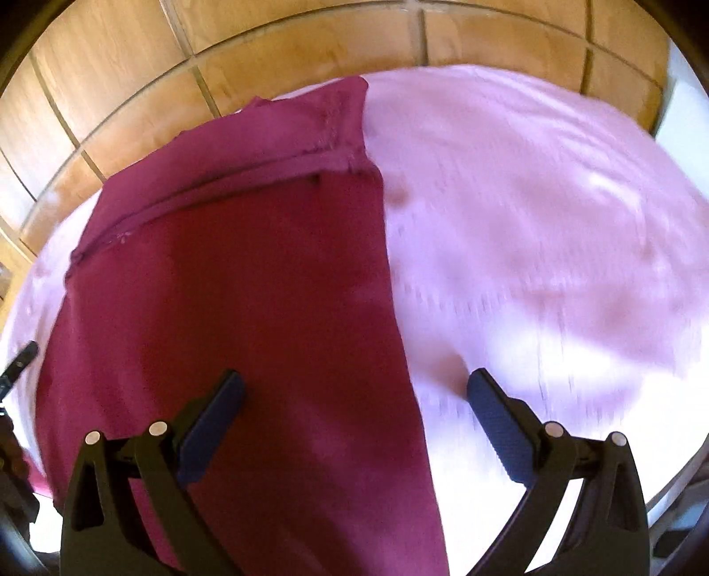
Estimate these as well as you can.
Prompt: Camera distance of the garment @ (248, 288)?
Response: 0.156 m

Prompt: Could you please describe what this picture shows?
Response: A wide-angle view shows a dark red garment laid out on a pale pink cloth, with dark gripper fingers in the foreground and brownish tiles behind.

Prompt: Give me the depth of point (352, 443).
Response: 0.112 m

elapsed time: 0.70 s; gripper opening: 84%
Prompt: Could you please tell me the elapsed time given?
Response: 0.70 s

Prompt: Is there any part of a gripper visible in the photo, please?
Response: Yes, parts of a gripper are visible.

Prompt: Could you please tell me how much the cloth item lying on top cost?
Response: I'm sorry, but the photo can't tell me its price.

